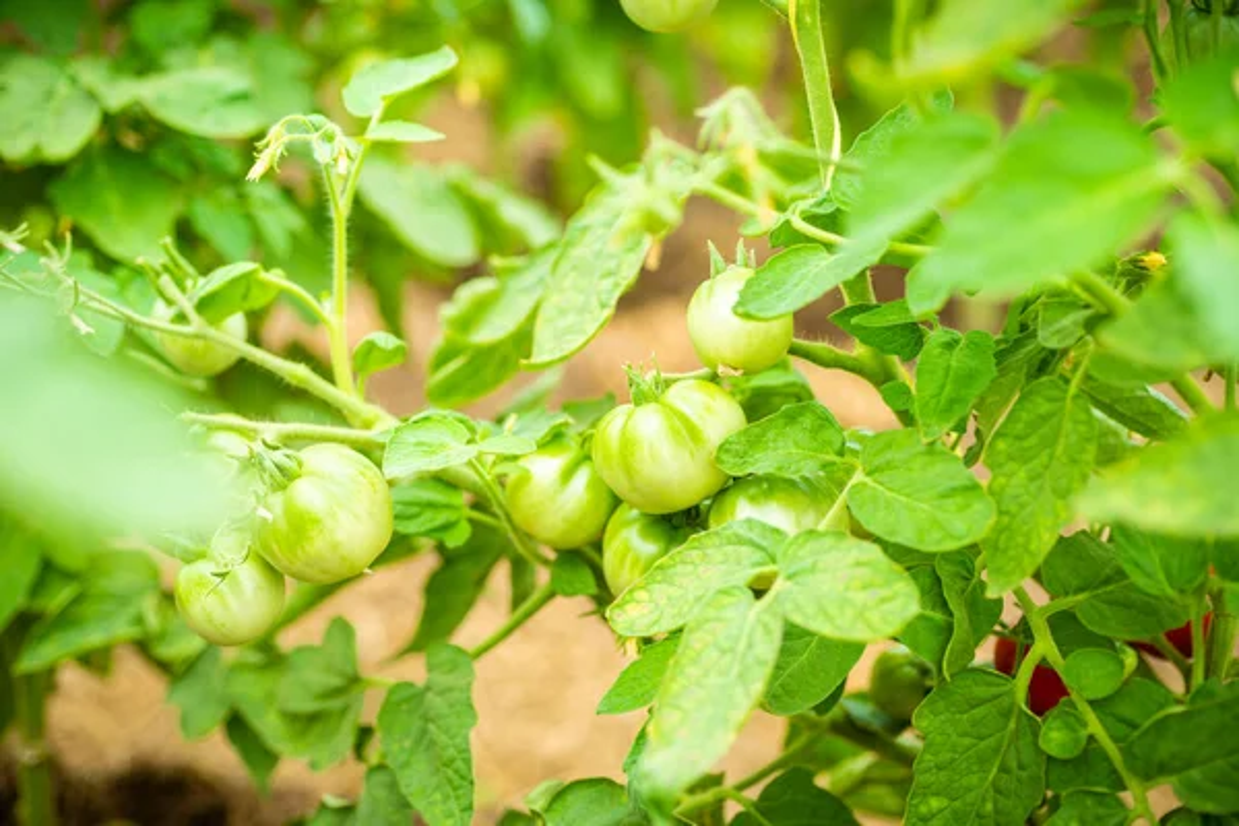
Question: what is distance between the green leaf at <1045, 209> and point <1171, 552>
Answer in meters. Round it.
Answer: 0.17

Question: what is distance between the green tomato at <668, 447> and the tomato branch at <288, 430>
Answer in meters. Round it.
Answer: 0.15

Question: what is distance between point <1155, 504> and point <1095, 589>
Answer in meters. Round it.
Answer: 0.17

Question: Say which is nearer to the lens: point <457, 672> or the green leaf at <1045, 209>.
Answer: green leaf at <1045, 209>

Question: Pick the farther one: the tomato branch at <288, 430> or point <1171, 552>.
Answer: tomato branch at <288, 430>

